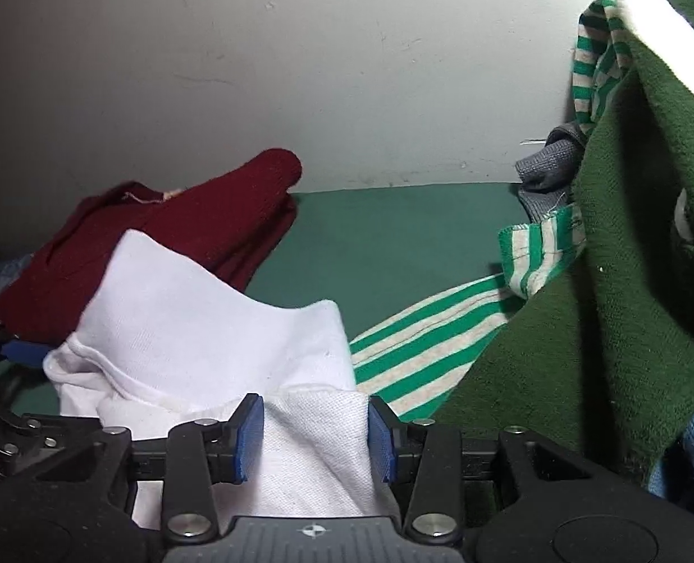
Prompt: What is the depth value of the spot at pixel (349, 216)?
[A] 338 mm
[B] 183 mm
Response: A

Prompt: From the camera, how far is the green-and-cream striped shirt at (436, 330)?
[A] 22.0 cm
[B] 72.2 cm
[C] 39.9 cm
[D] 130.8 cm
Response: A

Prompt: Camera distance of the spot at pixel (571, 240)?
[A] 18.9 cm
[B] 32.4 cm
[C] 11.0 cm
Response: A

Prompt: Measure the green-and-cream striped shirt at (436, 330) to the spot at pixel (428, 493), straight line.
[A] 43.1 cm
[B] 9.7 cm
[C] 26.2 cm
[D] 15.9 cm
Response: D

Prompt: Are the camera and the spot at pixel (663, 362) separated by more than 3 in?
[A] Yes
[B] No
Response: A

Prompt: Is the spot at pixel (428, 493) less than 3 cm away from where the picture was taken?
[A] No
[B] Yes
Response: A

